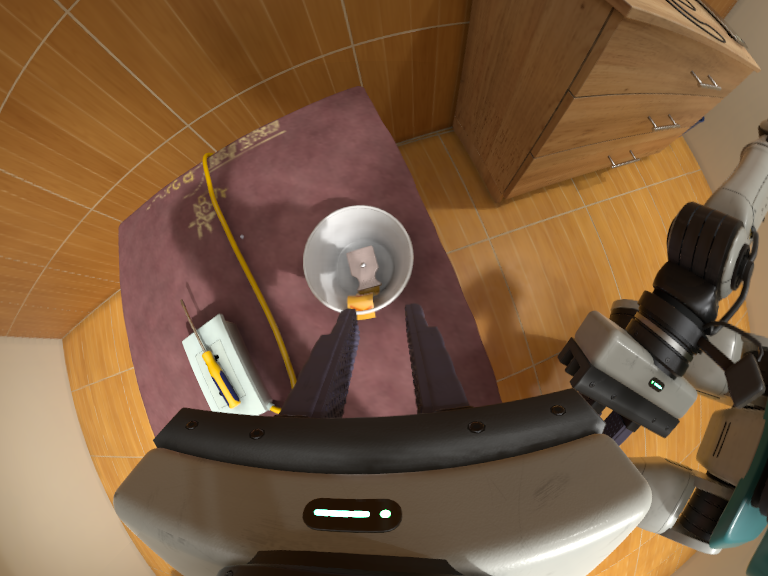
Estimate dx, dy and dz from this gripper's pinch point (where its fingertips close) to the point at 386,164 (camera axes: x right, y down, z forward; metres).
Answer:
(0.005, -0.175, 0.125)

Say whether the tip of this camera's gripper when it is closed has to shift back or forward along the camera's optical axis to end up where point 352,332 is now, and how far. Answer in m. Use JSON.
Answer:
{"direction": "back", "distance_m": 0.029}

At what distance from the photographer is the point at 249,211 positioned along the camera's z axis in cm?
34.2

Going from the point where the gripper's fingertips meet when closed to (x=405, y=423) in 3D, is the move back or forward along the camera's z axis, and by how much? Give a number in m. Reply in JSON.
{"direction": "back", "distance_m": 0.137}

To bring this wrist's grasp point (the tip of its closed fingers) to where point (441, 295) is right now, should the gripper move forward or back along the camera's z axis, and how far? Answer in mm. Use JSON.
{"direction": "forward", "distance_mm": 99}

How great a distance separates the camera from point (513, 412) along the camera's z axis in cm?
6.8

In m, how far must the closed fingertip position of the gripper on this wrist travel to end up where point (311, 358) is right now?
0.081

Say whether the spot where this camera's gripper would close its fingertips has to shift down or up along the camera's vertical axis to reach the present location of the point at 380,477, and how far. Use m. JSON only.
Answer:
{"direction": "down", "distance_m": 0.016}

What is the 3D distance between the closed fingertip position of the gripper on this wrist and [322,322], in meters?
0.127

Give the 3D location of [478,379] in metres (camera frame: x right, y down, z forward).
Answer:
(0.102, 0.099, 0.291)

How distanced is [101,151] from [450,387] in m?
0.797

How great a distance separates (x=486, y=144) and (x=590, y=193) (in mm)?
460

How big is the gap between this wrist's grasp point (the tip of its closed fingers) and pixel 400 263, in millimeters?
100

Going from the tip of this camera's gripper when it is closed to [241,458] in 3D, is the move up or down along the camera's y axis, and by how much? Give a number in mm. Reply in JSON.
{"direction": "down", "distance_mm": 18}

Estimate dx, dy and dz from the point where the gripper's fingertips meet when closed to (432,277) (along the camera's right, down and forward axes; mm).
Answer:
(54, -36, 103)

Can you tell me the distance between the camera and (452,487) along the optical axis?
1.87 inches

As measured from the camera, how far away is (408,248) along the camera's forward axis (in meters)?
0.267

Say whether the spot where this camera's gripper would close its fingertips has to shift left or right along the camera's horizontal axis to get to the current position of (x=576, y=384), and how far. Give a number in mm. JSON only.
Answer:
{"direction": "right", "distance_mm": 126}

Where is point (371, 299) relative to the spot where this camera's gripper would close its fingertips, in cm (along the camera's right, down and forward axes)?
(-1.0, -1.4, 5.4)

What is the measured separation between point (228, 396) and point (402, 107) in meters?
0.809
